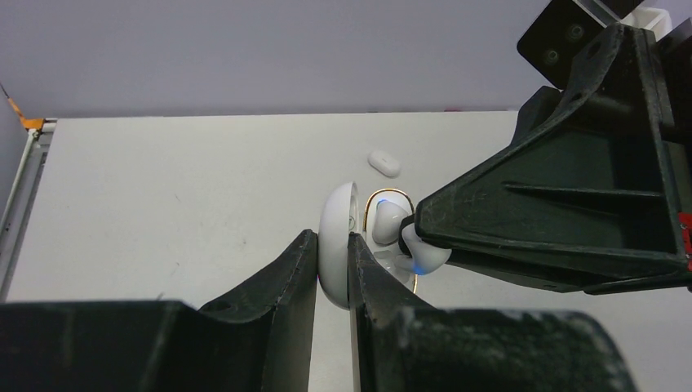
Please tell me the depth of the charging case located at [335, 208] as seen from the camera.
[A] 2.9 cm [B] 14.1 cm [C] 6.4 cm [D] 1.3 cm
B
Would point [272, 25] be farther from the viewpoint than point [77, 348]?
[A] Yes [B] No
A
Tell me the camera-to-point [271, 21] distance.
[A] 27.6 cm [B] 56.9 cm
B
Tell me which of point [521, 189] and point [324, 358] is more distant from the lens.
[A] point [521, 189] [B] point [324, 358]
B
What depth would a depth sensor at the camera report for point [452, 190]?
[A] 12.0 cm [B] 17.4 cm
A
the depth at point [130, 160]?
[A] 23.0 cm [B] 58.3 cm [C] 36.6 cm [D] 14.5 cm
B
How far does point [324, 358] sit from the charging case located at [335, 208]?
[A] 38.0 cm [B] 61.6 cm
A
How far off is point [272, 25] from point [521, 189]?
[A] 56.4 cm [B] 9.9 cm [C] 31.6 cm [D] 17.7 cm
A
